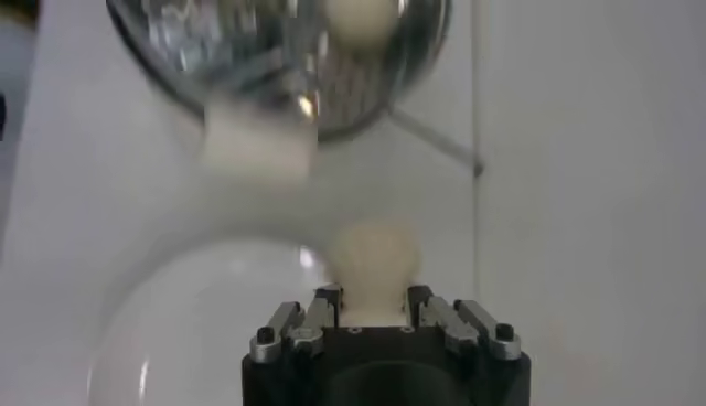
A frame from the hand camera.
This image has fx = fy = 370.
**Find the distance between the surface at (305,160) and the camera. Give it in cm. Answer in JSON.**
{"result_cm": 29.5}

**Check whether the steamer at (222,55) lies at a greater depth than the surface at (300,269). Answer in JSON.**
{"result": false}

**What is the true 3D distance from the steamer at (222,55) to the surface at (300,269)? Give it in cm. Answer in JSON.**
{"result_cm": 26.0}

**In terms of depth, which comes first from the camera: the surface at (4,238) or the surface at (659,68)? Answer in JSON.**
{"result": "surface at (4,238)"}

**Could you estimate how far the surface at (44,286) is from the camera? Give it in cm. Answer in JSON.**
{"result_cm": 37.3}

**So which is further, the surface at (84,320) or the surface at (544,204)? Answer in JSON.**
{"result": "surface at (544,204)"}

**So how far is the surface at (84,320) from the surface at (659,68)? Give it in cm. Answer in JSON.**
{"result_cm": 114.7}

